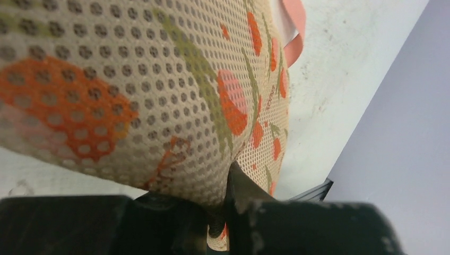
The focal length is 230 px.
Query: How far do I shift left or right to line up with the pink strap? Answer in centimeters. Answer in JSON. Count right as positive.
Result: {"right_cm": 7.8}
